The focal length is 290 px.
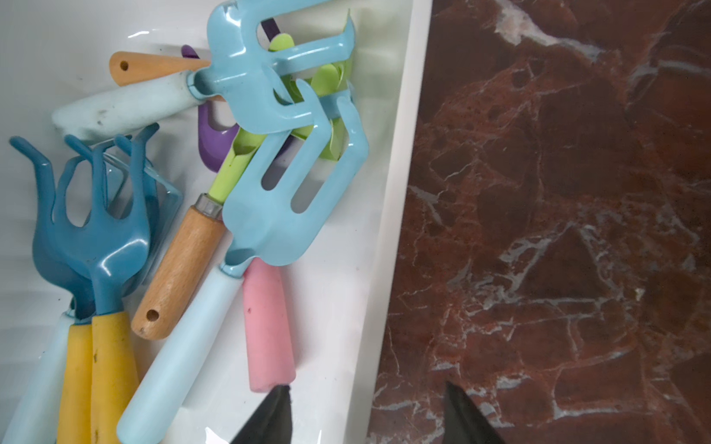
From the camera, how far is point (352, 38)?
154 millimetres

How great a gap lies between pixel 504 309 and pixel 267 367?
0.14 m

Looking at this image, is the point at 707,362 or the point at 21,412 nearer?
the point at 707,362

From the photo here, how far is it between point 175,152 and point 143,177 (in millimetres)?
30

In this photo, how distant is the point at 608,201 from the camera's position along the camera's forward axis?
0.16m

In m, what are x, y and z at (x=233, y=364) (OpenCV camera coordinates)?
(-0.075, 0.083, 0.182)

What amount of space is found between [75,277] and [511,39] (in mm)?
304

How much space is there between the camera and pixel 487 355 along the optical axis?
6.37 inches

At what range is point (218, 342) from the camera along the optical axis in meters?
0.19

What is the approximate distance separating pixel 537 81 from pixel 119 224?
26.5 cm

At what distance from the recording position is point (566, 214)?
0.17 metres

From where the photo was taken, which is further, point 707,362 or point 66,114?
point 66,114

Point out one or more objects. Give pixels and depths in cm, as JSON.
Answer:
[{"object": "light blue rake", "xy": [282, 203], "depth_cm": 16.4}]

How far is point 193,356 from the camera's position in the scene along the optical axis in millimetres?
160

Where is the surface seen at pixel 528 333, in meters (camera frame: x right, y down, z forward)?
(0.098, 0.059, 0.160)

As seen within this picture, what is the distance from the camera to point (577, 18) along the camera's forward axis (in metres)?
0.18

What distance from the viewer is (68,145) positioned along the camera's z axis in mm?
178
